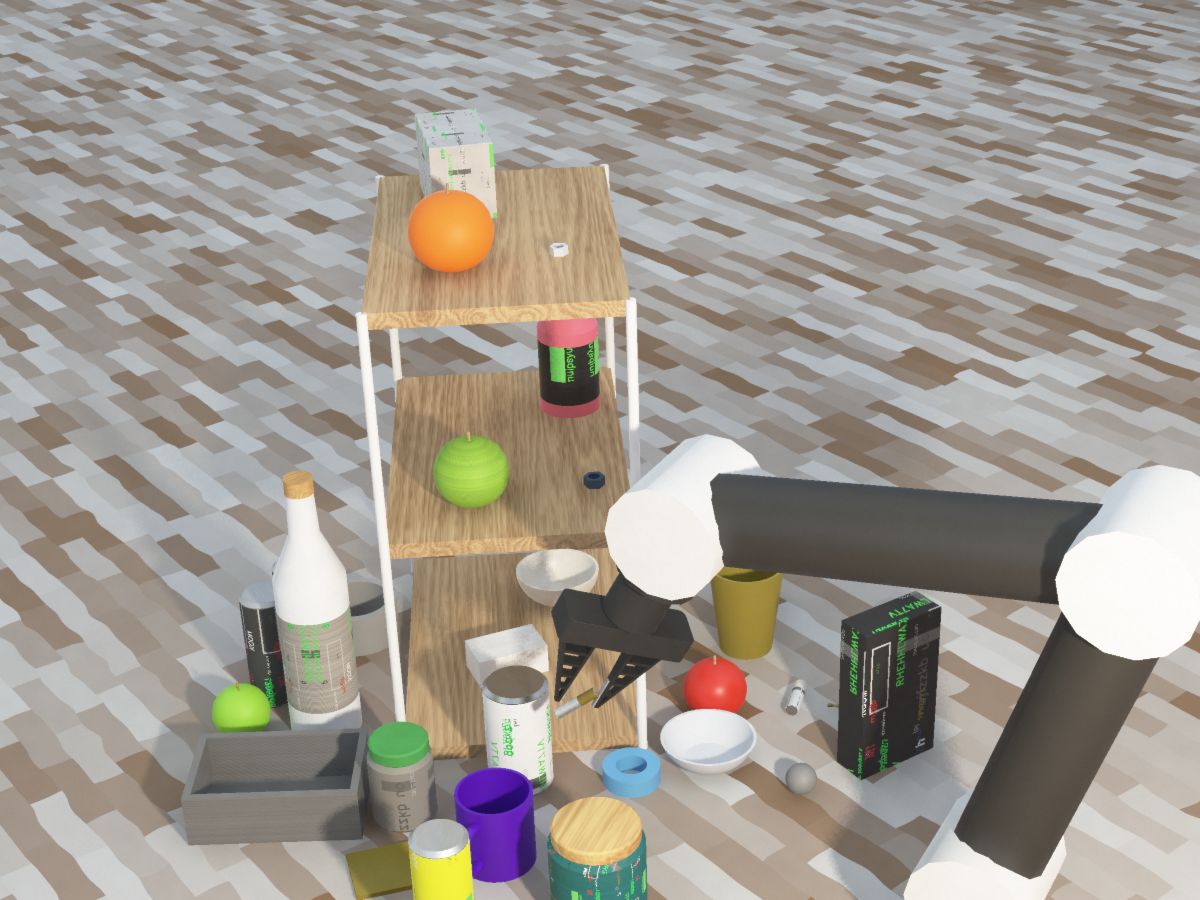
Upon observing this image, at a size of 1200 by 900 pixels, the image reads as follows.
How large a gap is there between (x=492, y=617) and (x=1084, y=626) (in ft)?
2.992

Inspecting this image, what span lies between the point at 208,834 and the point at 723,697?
1.779 ft

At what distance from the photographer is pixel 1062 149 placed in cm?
365.2

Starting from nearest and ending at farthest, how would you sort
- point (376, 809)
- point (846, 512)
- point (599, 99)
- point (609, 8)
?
point (846, 512) < point (376, 809) < point (599, 99) < point (609, 8)

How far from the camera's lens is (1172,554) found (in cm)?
132.9

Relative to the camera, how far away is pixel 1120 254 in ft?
10.330

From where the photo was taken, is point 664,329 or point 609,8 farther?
point 609,8

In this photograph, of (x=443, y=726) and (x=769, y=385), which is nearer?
(x=443, y=726)

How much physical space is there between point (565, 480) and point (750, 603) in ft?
0.885

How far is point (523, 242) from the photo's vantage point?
1.864 m

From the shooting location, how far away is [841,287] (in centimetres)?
305.8

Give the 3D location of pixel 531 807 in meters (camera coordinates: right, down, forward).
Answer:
(-0.065, 0.338, 1.763)

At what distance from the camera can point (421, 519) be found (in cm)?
186.8

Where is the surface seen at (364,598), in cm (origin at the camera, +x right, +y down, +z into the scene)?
(-27.7, 17.4, 218.9)

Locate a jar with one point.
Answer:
(401, 776)

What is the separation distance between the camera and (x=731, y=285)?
10.109 ft

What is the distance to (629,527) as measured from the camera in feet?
5.258

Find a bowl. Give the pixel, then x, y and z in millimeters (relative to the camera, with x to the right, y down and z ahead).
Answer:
(708, 740), at (114, 304, 1951)

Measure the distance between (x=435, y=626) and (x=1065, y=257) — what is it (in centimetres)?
149.2
